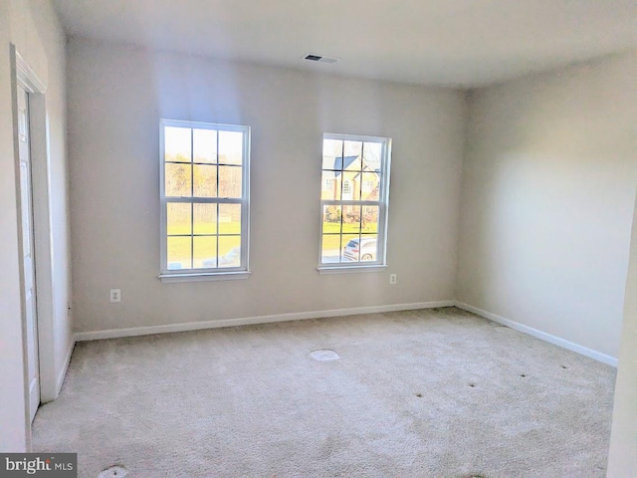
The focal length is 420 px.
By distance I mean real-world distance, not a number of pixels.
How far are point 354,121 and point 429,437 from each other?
3.34 metres

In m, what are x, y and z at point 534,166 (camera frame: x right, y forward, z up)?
(2.23, 4.37, 0.74)

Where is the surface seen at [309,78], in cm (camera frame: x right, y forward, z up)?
(-10, 446, 170)

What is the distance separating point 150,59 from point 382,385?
346 centimetres

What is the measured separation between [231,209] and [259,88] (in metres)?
1.26

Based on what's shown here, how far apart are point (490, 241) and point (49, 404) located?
14.7 feet

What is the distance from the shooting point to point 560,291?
13.6 feet

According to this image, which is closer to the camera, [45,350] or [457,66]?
[45,350]

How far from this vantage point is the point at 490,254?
4.95 metres

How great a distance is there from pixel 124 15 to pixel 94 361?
2.67m

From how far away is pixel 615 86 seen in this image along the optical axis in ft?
11.9

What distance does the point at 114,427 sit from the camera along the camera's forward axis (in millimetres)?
2479

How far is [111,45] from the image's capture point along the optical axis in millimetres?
3717

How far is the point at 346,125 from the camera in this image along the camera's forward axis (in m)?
4.68

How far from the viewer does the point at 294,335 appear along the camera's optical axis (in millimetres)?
4184

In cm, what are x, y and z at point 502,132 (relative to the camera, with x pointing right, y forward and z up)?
(205, 473, 118)

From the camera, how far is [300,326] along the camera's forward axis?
14.7 ft

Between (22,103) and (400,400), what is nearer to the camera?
(22,103)

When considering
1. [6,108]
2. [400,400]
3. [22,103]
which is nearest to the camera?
[6,108]

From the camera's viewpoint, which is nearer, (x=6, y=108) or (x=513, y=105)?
(x=6, y=108)

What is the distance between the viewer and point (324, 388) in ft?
10.0

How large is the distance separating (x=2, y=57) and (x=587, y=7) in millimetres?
3274

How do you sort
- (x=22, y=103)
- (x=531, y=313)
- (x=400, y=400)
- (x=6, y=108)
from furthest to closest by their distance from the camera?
(x=531, y=313) > (x=400, y=400) > (x=22, y=103) > (x=6, y=108)
